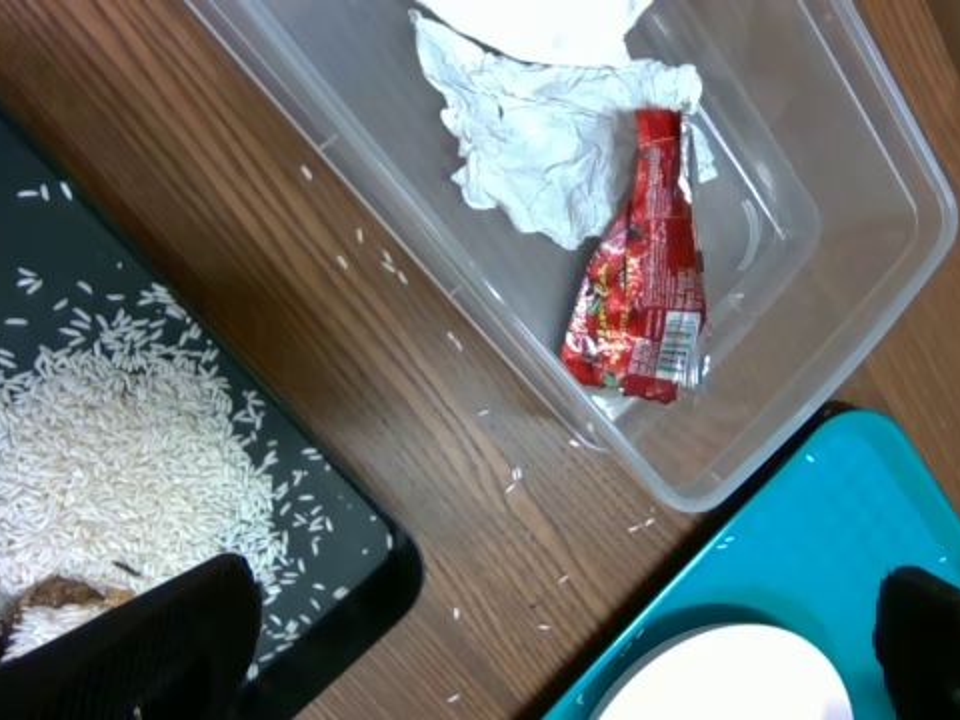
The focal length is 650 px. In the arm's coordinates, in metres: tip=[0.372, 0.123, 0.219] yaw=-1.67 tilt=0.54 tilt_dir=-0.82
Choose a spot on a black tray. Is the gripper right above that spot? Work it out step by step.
Black tray: at (1, 231)
Spot straight below the gripper: (390, 406)
Gap right in the image ≈ -0.144 m
Gap up in the image ≈ 0.072 m
Image right, in the arm's axes = (cos(yaw), sin(yaw)) = (cos(-1.67), sin(-1.67)) = (-0.099, -0.995)
Image up, in the arm's axes = (-sin(yaw), cos(yaw)) = (0.995, -0.099)
Move = gap right × image right + gap up × image up = -0.144 × (-0.099, -0.995) + 0.072 × (0.995, -0.099) = (0.086, 0.136) m
Goal = tip + move = (0.372, 0.123) + (0.086, 0.136) = (0.458, 0.259) m
Distance to move = √(0.086² + 0.136²) = 0.161 m
Lined up (within 0.02 m)? 0.161 ≥ 0.02, so no
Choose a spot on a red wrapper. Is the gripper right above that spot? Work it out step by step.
Red wrapper: at (637, 327)
Spot straight below the gripper: (390, 406)
Gap right in the image ≈ 0.112 m
Gap up in the image ≈ 0.037 m
Image right, in the arm's axes = (cos(yaw), sin(yaw)) = (cos(-1.67), sin(-1.67)) = (-0.099, -0.995)
Image up, in the arm's axes = (-sin(yaw), cos(yaw)) = (0.995, -0.099)
Move = gap right × image right + gap up × image up = 0.112 × (-0.099, -0.995) + 0.037 × (0.995, -0.099) = (0.026, -0.115) m
Goal = tip + move = (0.372, 0.123) + (0.026, -0.115) = (0.398, 0.008) m
Distance to move = √(0.026² + (-0.115)²) = 0.118 m
Lined up (within 0.02 m)? 0.118 ≥ 0.02, so no
